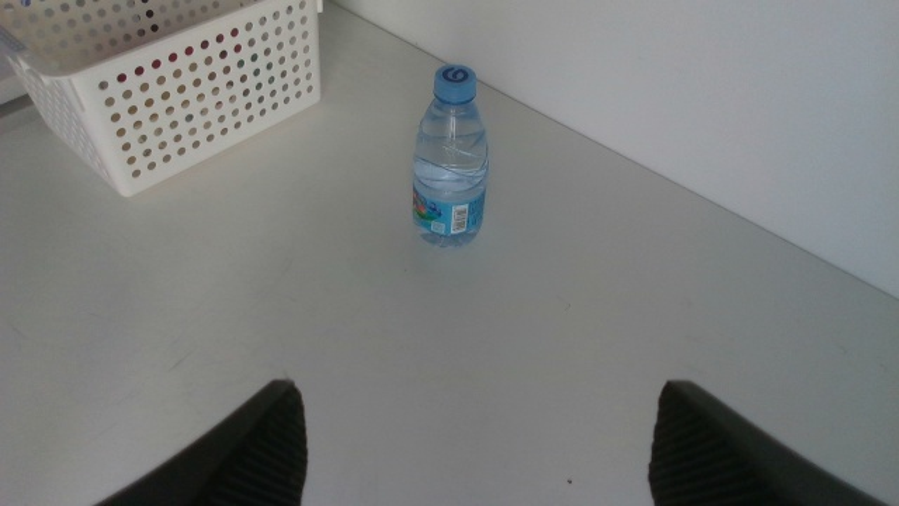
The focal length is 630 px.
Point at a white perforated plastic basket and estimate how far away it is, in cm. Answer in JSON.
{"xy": [160, 78], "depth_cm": 53.9}
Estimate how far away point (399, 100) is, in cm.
74.0
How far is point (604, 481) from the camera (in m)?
0.444
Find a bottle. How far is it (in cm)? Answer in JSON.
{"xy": [451, 163], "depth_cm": 50.9}
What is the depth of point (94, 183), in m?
0.612
